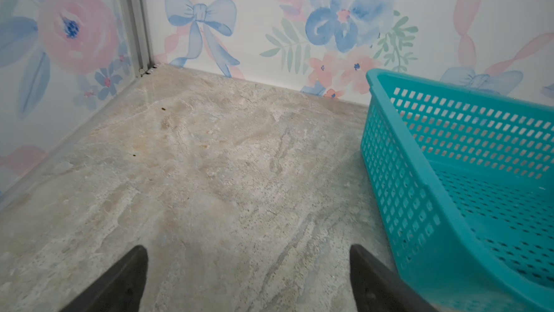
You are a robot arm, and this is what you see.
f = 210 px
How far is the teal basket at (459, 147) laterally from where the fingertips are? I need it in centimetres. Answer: Roughly 30.9 centimetres to the right.
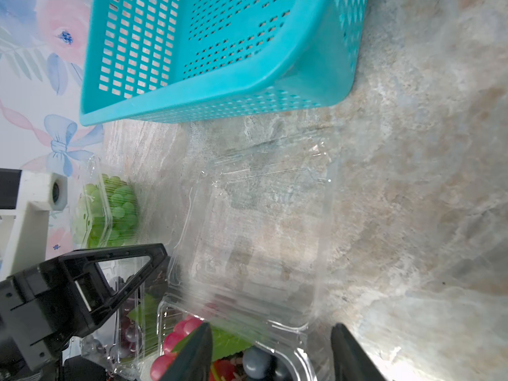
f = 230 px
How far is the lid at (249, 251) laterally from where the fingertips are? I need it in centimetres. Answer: Roughly 3.3 centimetres to the left.
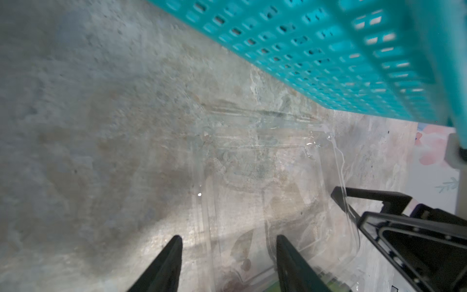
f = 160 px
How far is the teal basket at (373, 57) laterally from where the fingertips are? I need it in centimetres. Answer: Roughly 6.4 centimetres to the right.
